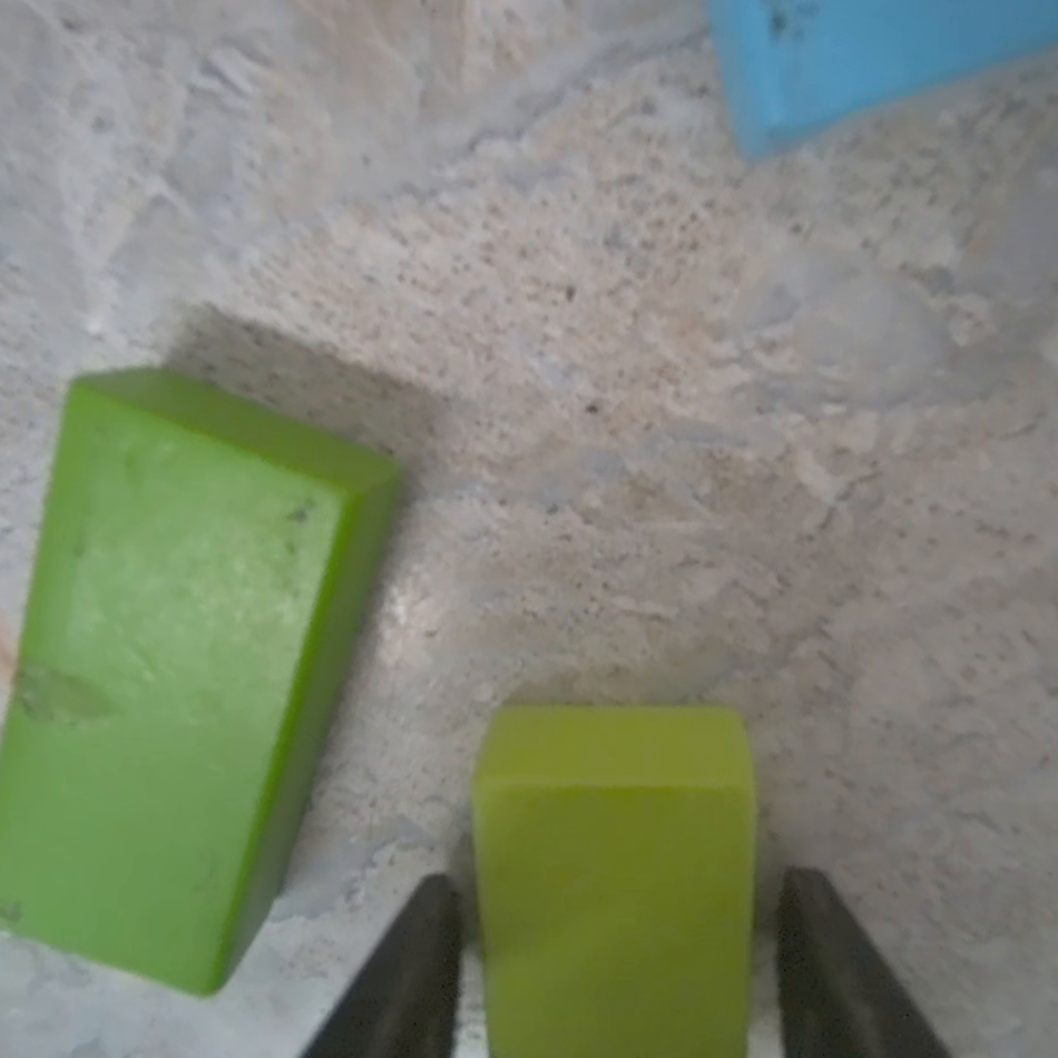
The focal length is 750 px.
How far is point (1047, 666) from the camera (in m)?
0.089
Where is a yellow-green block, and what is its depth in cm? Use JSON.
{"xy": [611, 791], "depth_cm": 7.5}
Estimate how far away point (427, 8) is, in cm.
7.6
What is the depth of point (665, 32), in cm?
7.5
